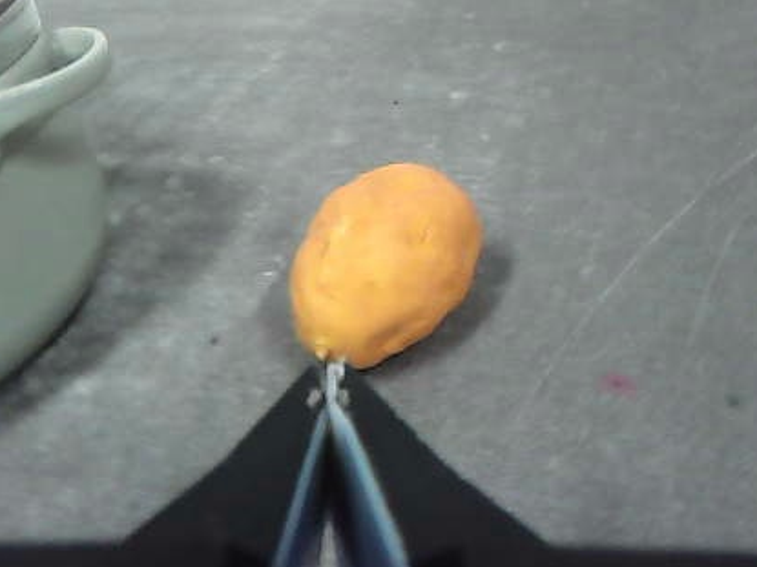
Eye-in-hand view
hey, is the potato located at x=387, y=259 to the right of the gripper right now? Answer: yes
If the gripper moves 0.3 m forward, will its fingertips undershoot the potato located at x=387, y=259? Answer: no
